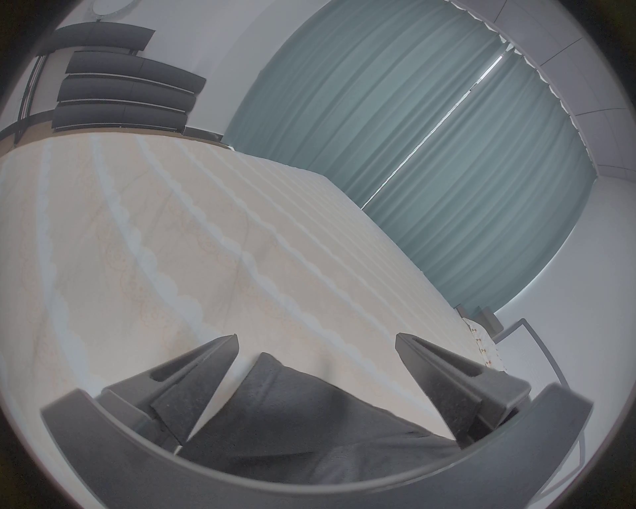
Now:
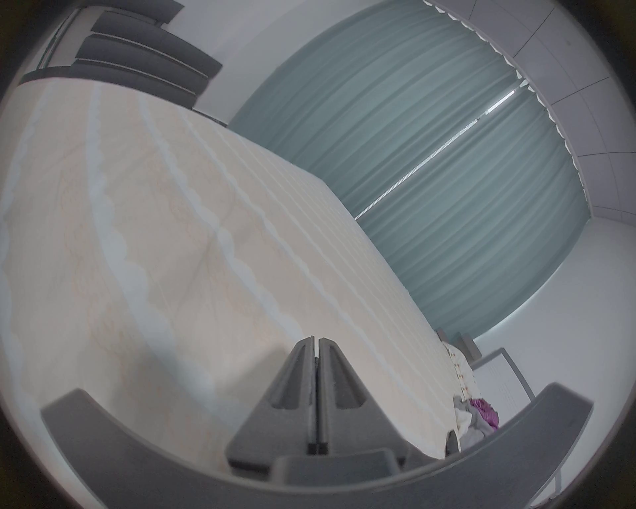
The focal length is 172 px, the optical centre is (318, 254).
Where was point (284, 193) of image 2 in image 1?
[289, 202]
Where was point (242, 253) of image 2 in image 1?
[264, 269]
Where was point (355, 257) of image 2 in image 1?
[364, 250]
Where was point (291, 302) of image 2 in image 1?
[308, 302]
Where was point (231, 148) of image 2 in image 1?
[234, 170]
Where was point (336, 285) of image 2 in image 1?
[347, 281]
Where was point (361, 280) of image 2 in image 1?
[371, 272]
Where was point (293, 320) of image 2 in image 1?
[312, 317]
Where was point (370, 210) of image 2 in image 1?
[375, 197]
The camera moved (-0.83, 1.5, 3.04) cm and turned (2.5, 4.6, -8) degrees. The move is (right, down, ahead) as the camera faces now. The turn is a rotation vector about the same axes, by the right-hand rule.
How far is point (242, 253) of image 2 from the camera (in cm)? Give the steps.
Same point in image 1: (264, 269)
Lens distortion: small
Corrected for the turn = (264, 269) rotated by (-2.5, -4.6, 8) degrees = (246, 268)
Parallax in y = 268 - 253 = 15 px
Pixels from centre = 268 - 254 = 14 px
Depth = (focal length × move down - pixels from centre × move ahead) / parallax = (172 × 1.5 - 14 × 3.04) / 15 = (258 - 42.56) / 15 = 215.44 / 15 = 14.4 cm
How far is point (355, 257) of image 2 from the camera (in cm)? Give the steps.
Same point in image 1: (364, 250)
Lens distortion: small
Corrected for the turn = (364, 250) rotated by (-2.5, -4.6, 8) degrees = (349, 263)
Parallax in x = 349 - 355 = -6 px, too small to triangulate
Depth ≈ 43.1 cm
